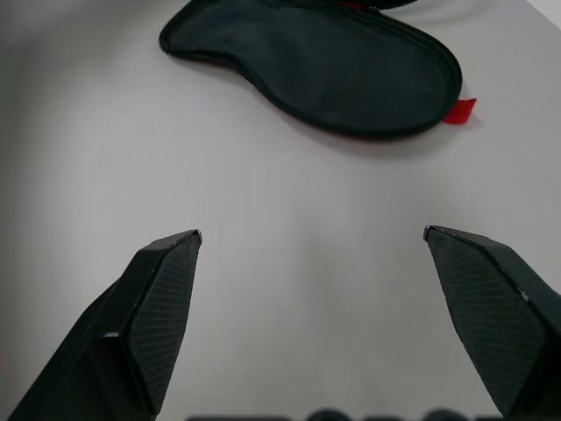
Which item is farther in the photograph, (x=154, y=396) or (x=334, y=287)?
(x=334, y=287)

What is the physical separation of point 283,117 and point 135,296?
8.53 inches

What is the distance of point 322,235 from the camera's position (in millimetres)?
203

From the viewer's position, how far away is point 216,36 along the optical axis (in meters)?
0.293

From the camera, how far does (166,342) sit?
0.074 m

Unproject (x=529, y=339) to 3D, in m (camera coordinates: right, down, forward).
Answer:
(0.046, 0.024, 0.062)

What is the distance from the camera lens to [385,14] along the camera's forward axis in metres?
0.313

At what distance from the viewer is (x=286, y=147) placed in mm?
245

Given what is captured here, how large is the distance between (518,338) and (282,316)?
12.1cm

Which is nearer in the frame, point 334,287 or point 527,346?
point 527,346

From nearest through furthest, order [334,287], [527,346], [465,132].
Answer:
[527,346] < [334,287] < [465,132]

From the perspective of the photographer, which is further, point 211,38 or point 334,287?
point 211,38

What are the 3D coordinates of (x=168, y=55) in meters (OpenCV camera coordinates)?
(-0.090, -0.130, 0.290)

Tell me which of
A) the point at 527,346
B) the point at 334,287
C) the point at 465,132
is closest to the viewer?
the point at 527,346

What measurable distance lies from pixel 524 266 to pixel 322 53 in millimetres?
260

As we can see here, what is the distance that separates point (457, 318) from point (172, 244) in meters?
0.073

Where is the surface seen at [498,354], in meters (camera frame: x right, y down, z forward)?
(0.046, 0.030, 0.070)

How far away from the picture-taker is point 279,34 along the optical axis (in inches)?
11.71

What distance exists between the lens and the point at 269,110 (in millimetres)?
264

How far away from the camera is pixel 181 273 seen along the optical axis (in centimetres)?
8.5

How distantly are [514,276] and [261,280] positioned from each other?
0.432ft

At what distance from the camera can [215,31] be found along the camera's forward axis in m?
0.298

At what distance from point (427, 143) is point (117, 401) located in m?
0.250
